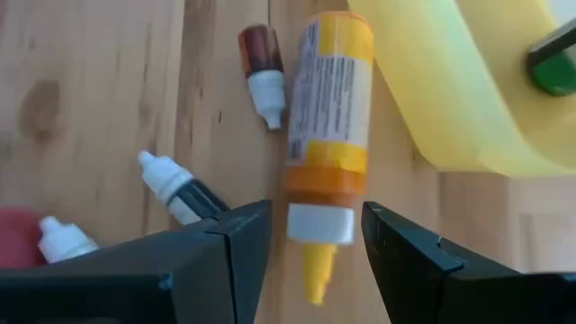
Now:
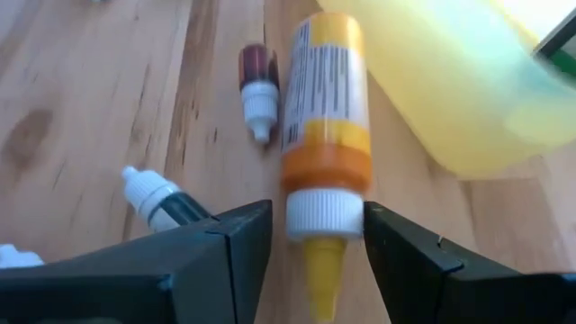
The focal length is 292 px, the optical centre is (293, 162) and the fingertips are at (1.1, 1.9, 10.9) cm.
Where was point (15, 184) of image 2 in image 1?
[39, 159]
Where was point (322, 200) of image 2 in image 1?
[320, 216]
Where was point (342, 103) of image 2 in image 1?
[343, 123]
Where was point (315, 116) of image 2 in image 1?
[317, 137]
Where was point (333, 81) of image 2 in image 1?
[336, 100]
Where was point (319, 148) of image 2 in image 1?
[318, 171]
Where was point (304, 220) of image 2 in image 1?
[303, 230]
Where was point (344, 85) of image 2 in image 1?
[347, 103]
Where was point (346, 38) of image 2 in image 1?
[353, 47]
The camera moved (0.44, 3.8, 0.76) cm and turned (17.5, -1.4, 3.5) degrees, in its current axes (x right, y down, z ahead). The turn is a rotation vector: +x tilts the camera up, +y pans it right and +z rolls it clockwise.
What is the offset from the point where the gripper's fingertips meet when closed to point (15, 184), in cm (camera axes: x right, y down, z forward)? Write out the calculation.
In image 1: (39, 159)
Lens distortion: small
With the camera's turn undone = (39, 159) rotated by (-17.5, 1.4, -3.5) degrees = (41, 266)
Parallax in y = 266 - 184 = 82 px
Pixels from centre = 266 - 162 = 104 px
Depth = (focal length * move down - pixels from centre * move ahead) / parallax = (292 * 3.8 - 104 * 0.76) / 82 = (1109.6 - 79.04) / 82 = 1030.56 / 82 = 12.6 cm
Right of the camera ~ -12.2 cm
Down from the camera ~ 1.0 cm
From the fingertips = (right, down, depth) - fingertips = (-12.2, 1.0, 12.6) - (1.1, 1.9, 10.9) = (-13.3, -0.9, 1.7) cm
Is that point where the fingertips would close? no
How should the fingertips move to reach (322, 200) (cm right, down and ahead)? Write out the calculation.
In image 1: (320, 216)
Lens distortion: small
With the camera's turn undone = (320, 216) rotated by (-17.5, 1.4, -3.5) degrees = (337, 315)
Parallax in y = 315 - 200 = 115 px
Pixels from centre = 315 - 162 = 153 px
Depth = (focal length * move down - pixels from centre * move ahead) / parallax = (292 * 3.8 - 153 * 0.76) / 115 = (1109.6 - 116.28) / 115 = 993.32 / 115 = 8.6 cm
Right of the camera = (x - centre x) * depth / focal length = (322 - 293) * 8.6 / 292 = 0.9 cm
Down from the camera = (y - centre y) * depth / focal length = (200 - 162) * 8.6 / 292 = 1.1 cm
From the fingertips = (right, down, depth) - fingertips = (0.9, 1.1, 8.6) - (1.1, 1.9, 10.9) = (-0.2, -0.8, -2.3) cm
Is that point where the fingertips would close? maybe
